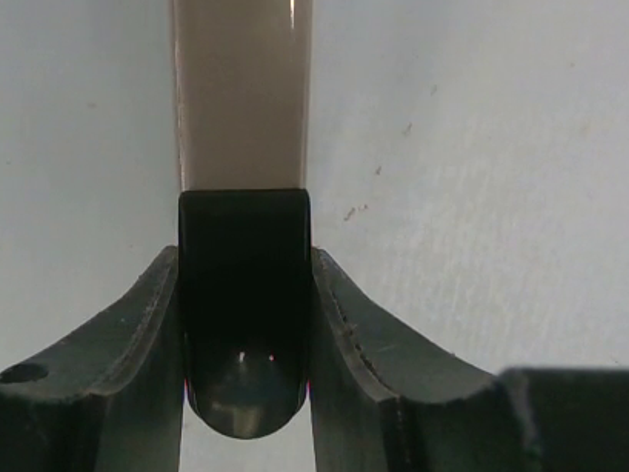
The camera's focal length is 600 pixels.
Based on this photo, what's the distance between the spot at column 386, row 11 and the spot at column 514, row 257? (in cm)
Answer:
I'd say 8.7 cm.
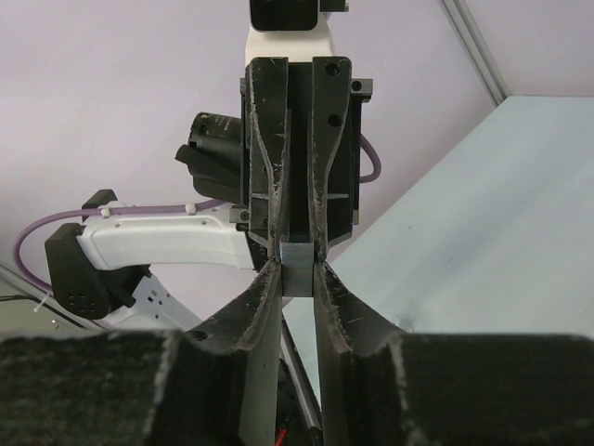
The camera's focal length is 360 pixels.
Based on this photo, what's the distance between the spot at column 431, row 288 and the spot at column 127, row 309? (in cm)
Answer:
I'd say 44.7 cm.
